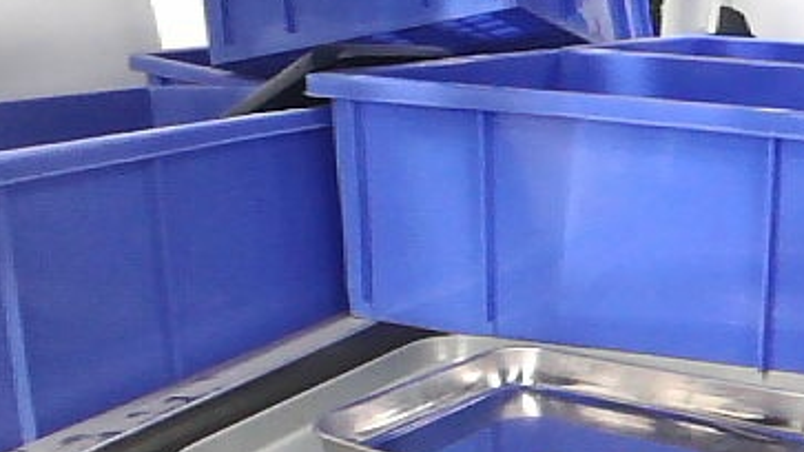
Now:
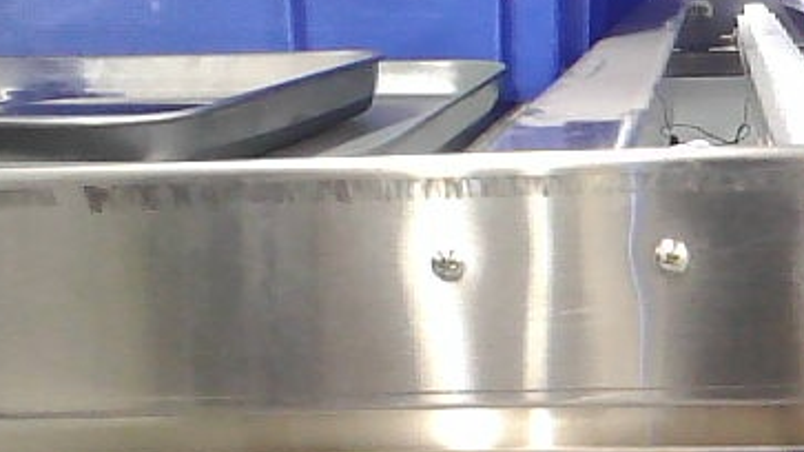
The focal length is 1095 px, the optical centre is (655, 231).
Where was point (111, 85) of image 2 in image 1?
[628, 387]
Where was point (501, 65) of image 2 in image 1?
out of view
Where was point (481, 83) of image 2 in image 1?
out of view
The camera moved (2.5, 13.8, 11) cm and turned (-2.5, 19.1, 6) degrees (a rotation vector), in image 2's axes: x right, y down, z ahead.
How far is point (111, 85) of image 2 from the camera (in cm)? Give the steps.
In image 1: (628, 387)
Lens distortion: small
With the camera's turn undone = (628, 387) rotated by (2.5, -19.1, -6) degrees = (263, 369)
Shift in y = 369 - 85 = 284 px
Pixels from centre = 369 - 231 = 138 px
Depth = (focal length · move down - pixels from centre · move ahead) / shift = (1095 · 13.8 - 138 · 11) / 284 = (15111 - 1518) / 284 = 13593 / 284 = 47.9 cm
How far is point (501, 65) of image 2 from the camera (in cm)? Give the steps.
In image 1: out of view, so can't triangulate
Depth by eye ≈ 50.5 cm
